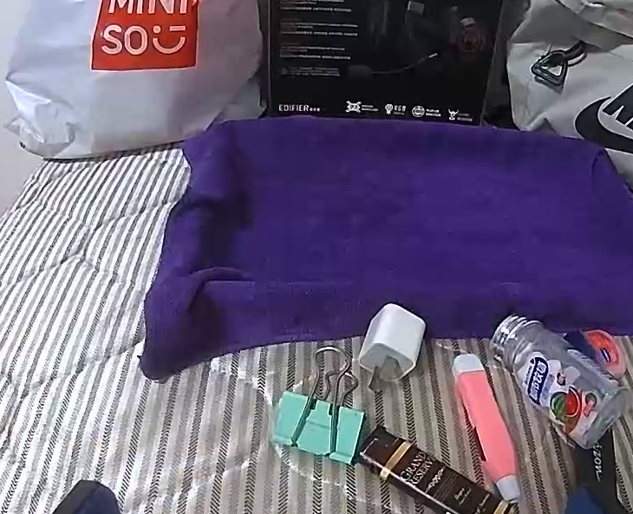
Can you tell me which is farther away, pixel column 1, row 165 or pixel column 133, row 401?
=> Pixel column 1, row 165.
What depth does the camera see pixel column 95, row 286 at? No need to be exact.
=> 13 inches.
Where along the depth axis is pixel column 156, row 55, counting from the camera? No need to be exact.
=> 16 inches.
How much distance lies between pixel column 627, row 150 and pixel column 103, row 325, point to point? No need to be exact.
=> 18 inches.
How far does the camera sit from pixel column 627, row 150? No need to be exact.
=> 16 inches.
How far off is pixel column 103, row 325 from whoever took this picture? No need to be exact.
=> 12 inches.
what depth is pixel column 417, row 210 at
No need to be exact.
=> 16 inches.
